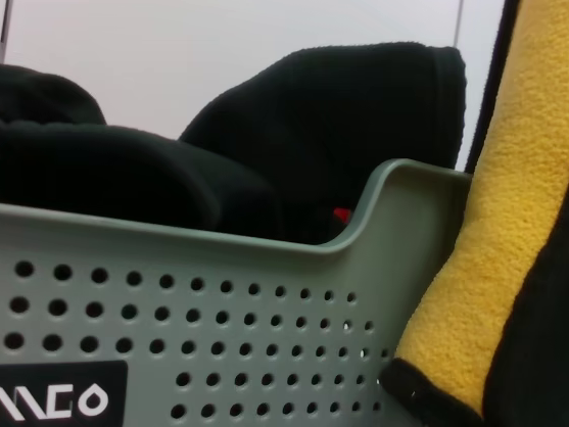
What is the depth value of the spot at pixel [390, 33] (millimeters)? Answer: Roughly 556 millimeters from the viewpoint.
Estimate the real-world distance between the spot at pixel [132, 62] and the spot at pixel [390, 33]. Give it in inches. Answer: Somewhere around 9.4 inches.
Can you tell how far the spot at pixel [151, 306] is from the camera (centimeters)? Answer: It's about 19.1 centimeters away.
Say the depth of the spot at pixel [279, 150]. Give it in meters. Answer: About 0.224 meters.
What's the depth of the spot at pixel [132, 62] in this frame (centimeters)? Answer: I'd estimate 43.8 centimeters.
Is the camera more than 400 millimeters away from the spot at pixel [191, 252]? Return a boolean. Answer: false
